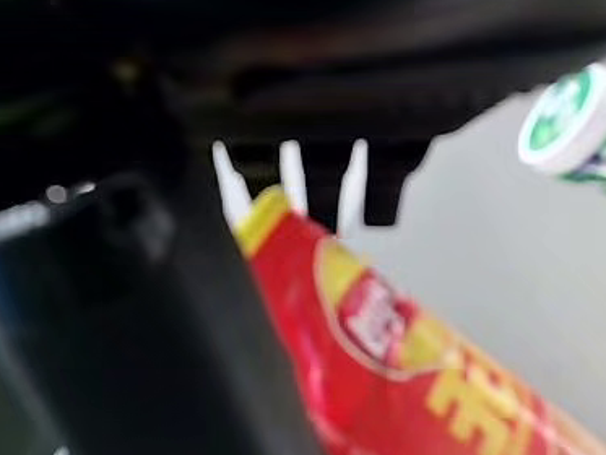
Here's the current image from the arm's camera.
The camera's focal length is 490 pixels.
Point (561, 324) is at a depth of 0.30m.
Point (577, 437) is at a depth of 0.14m.
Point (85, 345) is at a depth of 0.06m.
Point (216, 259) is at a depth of 0.07m.
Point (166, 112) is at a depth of 0.06m.
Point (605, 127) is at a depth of 0.24m.
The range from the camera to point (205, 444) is 0.07m.
